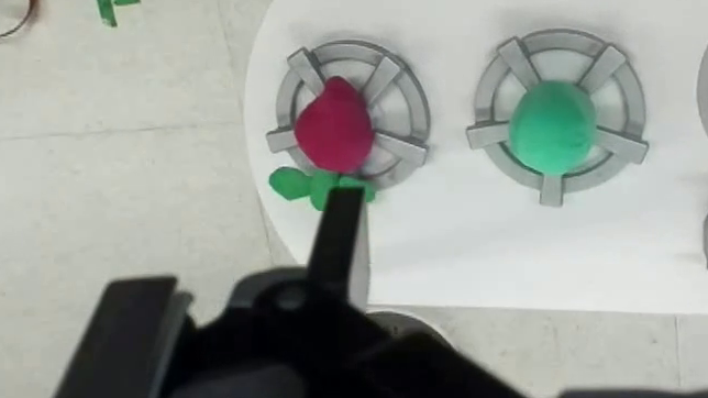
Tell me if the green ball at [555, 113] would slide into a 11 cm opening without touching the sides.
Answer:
yes
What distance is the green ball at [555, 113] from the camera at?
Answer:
Roughly 58.3 cm from the viewpoint.
